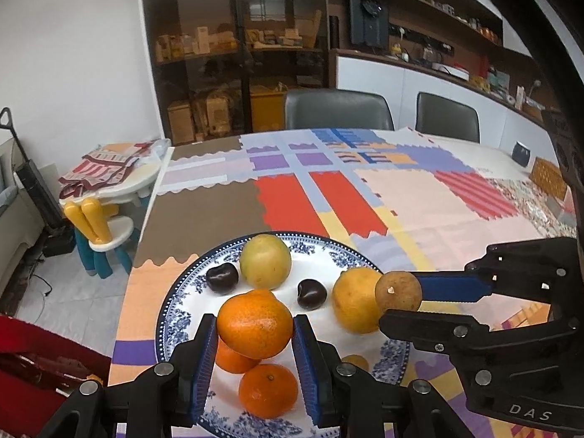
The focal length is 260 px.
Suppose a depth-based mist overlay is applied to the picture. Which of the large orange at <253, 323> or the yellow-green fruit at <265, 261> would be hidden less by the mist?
The large orange
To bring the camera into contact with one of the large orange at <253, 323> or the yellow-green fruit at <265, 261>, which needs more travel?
The yellow-green fruit
